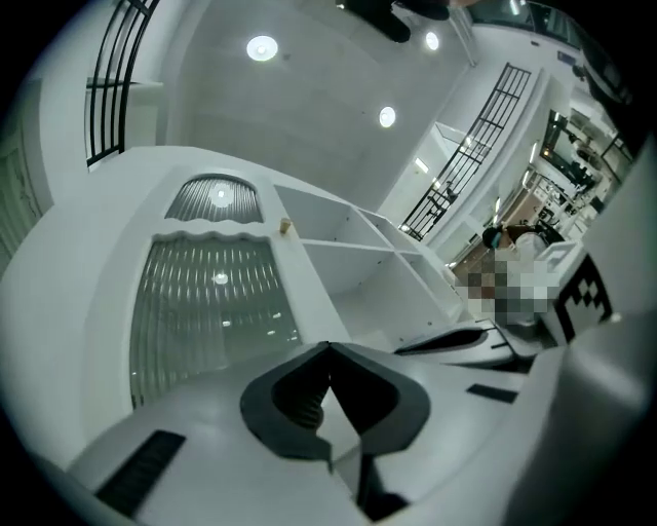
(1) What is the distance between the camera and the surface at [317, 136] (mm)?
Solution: 3781 millimetres
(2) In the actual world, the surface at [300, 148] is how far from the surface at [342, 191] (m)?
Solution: 2.266 metres
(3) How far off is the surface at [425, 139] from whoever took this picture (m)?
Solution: 4.064 metres
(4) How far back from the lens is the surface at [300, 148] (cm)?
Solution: 391.6 centimetres
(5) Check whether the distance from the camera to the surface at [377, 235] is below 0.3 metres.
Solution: No
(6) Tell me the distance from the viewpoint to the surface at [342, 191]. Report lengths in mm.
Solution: 5606 millimetres
